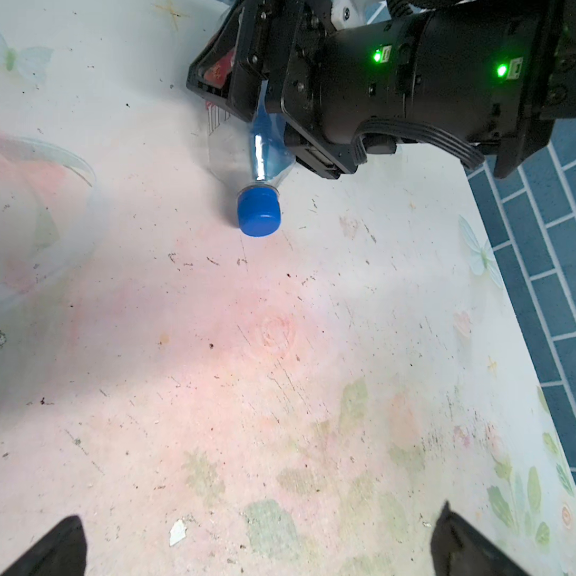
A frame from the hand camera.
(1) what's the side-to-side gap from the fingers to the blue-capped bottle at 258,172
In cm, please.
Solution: right: 0.4 centimeters
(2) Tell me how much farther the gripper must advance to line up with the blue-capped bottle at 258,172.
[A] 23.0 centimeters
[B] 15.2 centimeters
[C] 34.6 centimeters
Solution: A
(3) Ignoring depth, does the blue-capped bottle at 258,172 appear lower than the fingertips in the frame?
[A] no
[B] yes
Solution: A
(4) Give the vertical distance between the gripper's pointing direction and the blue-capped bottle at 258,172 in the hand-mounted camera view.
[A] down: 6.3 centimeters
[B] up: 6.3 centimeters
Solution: B
